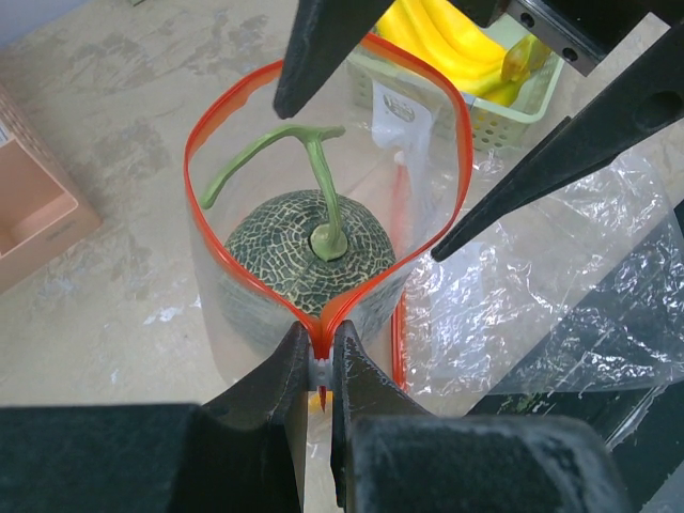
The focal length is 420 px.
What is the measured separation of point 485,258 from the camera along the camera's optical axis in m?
0.427

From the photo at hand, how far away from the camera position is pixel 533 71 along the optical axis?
1.293ft

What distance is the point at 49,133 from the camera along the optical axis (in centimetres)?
48.7

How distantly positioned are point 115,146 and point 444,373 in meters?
0.441

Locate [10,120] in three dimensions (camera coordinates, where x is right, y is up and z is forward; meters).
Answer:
(-0.337, 0.140, 0.411)

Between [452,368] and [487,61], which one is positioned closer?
[452,368]

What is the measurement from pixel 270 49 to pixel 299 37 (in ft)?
1.446

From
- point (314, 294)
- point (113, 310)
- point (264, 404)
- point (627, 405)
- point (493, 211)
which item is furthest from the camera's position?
point (113, 310)

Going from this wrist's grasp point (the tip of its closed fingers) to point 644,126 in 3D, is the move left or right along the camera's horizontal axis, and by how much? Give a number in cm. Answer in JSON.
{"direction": "right", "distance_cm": 8.1}

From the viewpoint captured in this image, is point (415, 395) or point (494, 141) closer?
point (415, 395)

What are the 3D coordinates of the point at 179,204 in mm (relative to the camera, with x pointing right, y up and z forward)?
(-184, 61, 453)

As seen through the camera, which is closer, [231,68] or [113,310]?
[113,310]

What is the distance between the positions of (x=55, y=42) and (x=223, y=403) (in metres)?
0.659

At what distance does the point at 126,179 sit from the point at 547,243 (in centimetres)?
46.5

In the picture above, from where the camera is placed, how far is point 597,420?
0.369m

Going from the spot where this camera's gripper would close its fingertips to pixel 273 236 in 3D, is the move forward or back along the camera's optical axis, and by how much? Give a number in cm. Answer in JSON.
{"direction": "forward", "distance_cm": 9.1}

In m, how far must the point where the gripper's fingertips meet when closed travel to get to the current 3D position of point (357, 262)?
0.098

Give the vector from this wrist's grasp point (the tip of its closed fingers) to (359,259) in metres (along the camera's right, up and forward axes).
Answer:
(0.015, 0.025, 0.096)

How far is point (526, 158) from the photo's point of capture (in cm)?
12.2

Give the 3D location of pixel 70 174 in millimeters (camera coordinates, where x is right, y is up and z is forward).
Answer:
(-315, 97, 467)

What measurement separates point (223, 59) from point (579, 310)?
0.504 metres

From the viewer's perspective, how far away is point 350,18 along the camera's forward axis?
0.482 feet

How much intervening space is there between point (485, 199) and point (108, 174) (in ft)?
1.528

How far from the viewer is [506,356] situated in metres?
0.394

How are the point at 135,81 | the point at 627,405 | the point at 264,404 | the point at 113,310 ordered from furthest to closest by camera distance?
the point at 135,81 > the point at 113,310 > the point at 627,405 > the point at 264,404

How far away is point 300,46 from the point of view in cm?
13.9

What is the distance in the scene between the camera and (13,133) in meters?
0.383
